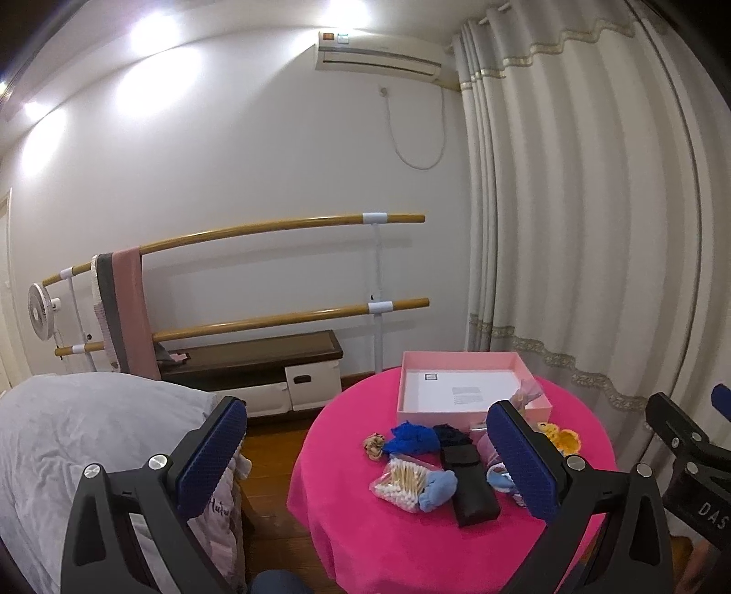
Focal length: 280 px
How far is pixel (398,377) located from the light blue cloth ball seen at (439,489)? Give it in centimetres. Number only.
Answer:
38.7
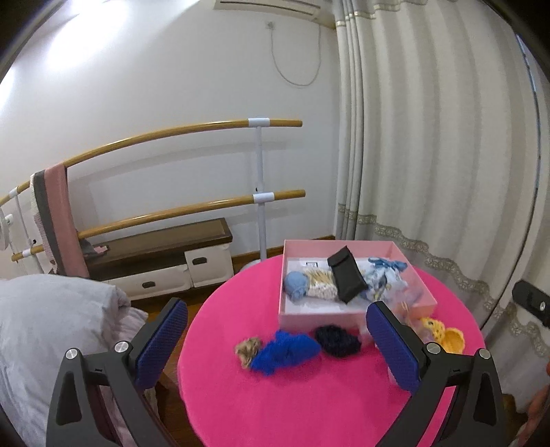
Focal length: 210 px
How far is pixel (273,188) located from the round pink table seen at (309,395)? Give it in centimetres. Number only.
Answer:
156.4
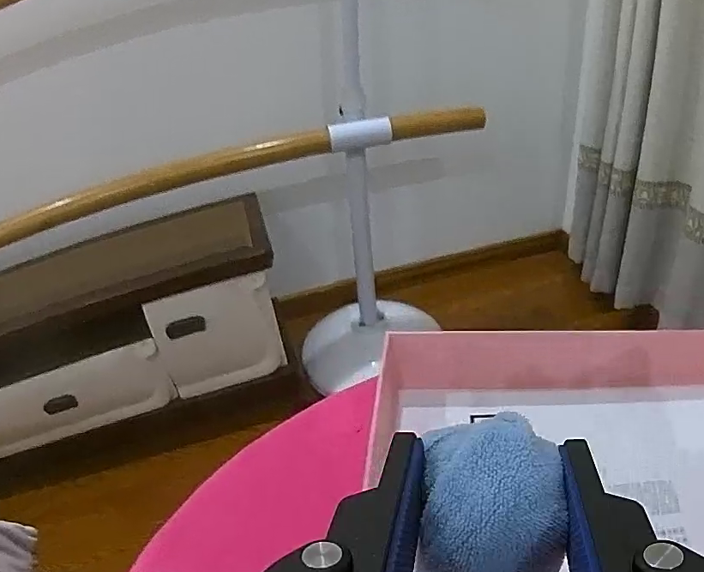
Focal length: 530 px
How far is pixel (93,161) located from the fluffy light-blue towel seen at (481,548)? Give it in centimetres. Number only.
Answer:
144.7
